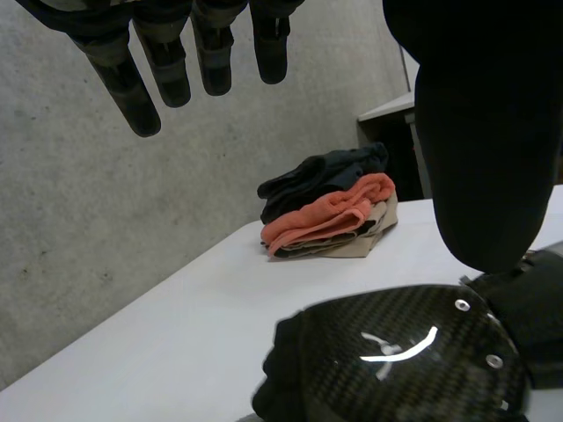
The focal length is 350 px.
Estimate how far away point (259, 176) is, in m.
1.095
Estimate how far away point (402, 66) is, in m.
2.523
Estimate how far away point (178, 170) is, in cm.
84.6
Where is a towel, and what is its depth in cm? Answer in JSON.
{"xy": [337, 213], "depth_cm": 56.1}
